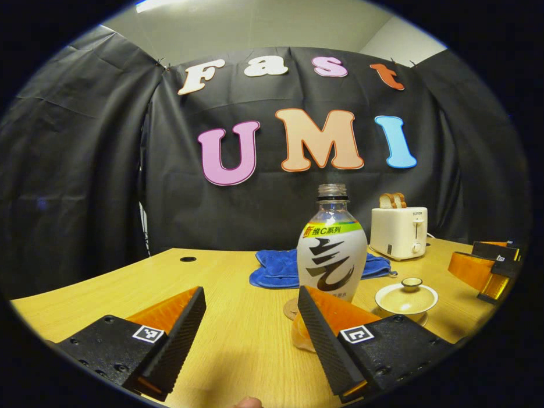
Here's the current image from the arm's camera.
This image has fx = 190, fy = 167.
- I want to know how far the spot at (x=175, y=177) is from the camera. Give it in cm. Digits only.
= 74.4
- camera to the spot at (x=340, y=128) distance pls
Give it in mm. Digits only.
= 706
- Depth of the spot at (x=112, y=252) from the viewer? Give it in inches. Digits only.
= 22.3
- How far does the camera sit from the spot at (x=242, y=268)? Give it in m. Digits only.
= 0.484
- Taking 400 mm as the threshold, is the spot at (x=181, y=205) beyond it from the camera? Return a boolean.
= True
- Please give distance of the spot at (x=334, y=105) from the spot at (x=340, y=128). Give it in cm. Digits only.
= 14.3
